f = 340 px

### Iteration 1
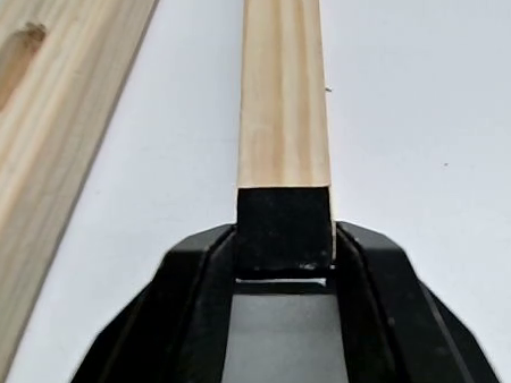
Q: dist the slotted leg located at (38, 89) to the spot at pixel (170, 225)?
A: Roughly 6.1 centimetres in a straight line.

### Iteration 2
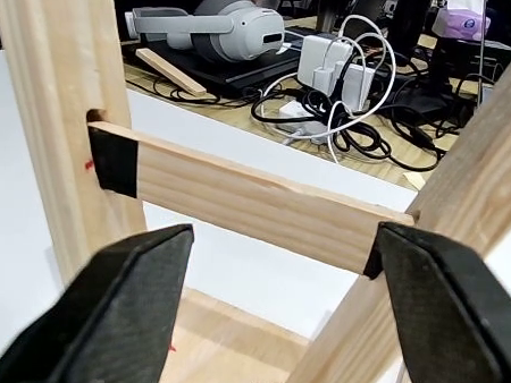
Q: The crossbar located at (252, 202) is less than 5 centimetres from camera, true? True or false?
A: false
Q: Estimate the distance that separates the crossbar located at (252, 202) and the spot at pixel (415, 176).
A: I'd say 37.6 centimetres.
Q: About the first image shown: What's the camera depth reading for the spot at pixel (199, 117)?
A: Estimated at 13.3 centimetres.
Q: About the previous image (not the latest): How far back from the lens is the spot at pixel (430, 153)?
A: The camera is 11.4 centimetres from the spot at pixel (430, 153).
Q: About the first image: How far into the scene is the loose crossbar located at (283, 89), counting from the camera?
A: I'd say 11.2 centimetres.
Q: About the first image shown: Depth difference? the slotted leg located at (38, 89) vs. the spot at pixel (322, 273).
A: Just about 3.6 centimetres.
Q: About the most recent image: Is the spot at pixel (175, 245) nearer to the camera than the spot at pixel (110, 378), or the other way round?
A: The spot at pixel (110, 378) sits closer.
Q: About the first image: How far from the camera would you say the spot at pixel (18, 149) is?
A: Estimated at 11.0 centimetres.
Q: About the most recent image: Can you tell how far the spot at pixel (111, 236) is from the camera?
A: That's 15.7 centimetres.
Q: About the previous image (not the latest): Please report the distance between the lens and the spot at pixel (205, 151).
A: I'd say 12.7 centimetres.
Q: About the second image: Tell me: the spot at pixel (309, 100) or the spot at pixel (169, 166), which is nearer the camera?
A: Looks like the spot at pixel (169, 166).
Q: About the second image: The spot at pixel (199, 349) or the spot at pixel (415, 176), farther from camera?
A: Farther: the spot at pixel (415, 176)
